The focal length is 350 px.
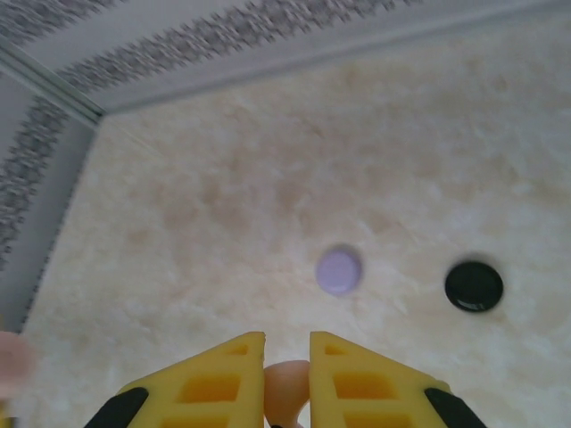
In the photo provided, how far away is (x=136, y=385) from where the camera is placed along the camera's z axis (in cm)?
6.6

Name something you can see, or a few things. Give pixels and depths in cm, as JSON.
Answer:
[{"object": "pale pink earbud", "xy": [285, 388], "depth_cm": 9.2}]

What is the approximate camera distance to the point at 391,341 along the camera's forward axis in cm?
34.9

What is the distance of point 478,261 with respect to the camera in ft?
1.114

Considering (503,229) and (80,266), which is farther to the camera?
(80,266)

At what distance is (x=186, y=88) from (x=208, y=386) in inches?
26.81

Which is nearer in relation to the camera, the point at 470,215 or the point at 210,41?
the point at 470,215

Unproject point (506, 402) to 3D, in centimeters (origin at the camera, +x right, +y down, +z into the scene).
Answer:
(18.6, 15.6, 29.2)

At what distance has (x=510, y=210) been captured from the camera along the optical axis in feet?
1.127

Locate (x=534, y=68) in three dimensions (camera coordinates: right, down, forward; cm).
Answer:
(27.6, -16.6, 38.4)

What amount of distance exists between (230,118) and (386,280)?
36.2 centimetres

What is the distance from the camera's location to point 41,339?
580 mm

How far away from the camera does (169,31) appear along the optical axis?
555 millimetres

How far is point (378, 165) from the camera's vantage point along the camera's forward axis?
1.392ft

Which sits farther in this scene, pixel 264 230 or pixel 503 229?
pixel 264 230

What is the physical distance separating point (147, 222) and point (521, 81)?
543 mm

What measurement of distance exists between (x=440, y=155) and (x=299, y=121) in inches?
7.95

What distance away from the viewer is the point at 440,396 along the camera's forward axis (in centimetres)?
6.1
